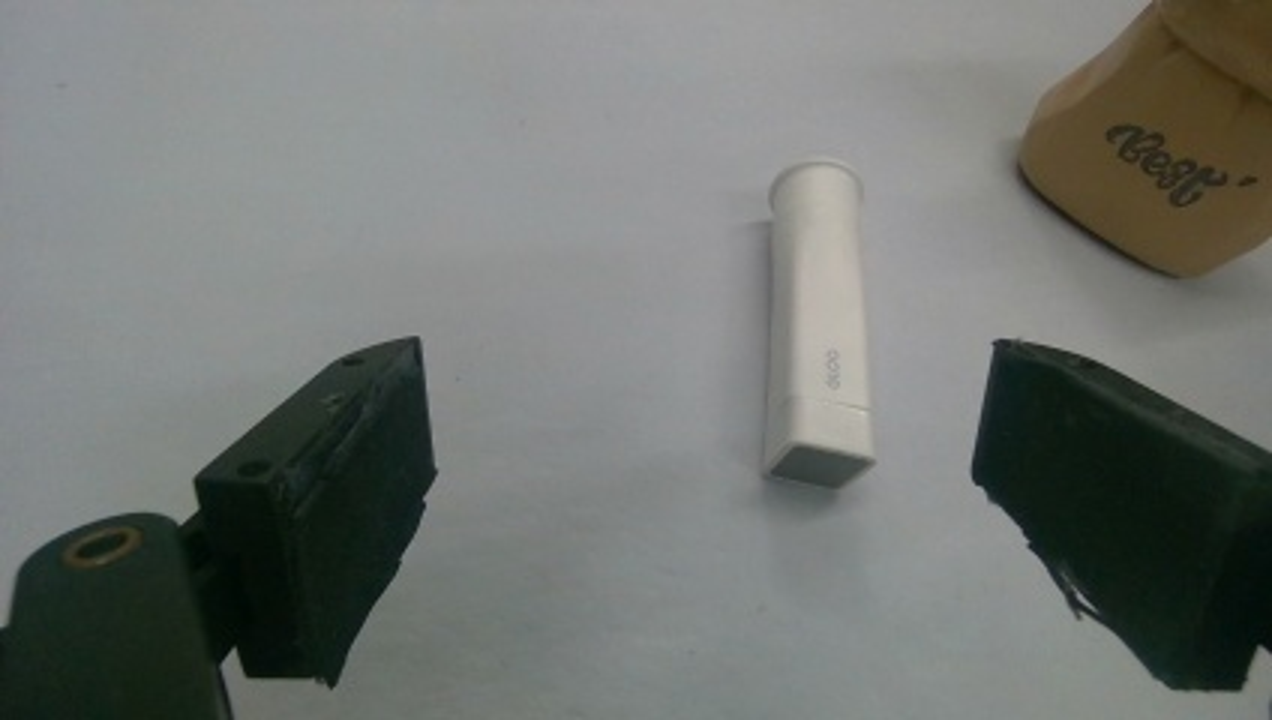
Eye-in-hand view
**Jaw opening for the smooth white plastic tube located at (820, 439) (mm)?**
22 mm

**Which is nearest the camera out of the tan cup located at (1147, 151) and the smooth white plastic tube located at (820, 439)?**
the smooth white plastic tube

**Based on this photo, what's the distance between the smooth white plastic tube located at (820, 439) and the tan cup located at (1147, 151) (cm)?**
15.5 cm

